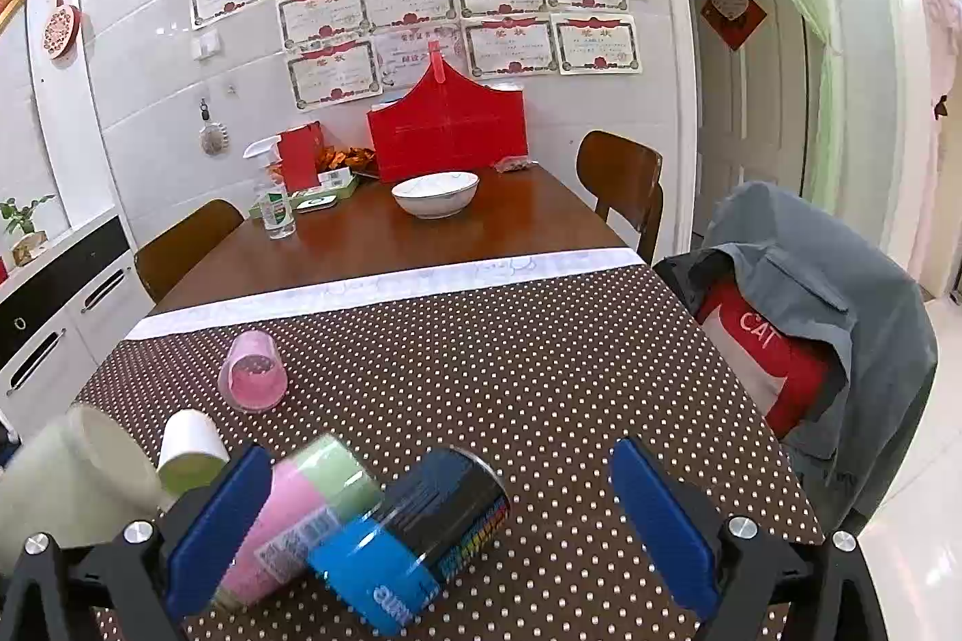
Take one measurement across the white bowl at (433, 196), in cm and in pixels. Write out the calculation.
Physical size: about 14.9 cm
Edge pixels: (397, 203), (476, 188)
Size in pixels = sqrt((476 - 397)^2 + (203 - 188)^2) = 80 px
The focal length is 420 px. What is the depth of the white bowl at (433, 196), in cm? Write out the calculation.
Distance = focal length * physical size / size in pixels = 420 * 14.9 / 80 = 78.2 cm
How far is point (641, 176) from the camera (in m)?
0.795
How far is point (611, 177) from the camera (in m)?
0.941
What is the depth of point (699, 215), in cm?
210.0
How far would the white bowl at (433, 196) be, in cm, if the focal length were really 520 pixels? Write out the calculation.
Distance = focal length * physical size / size in pixels = 520 * 14.9 / 80 = 96.8 cm
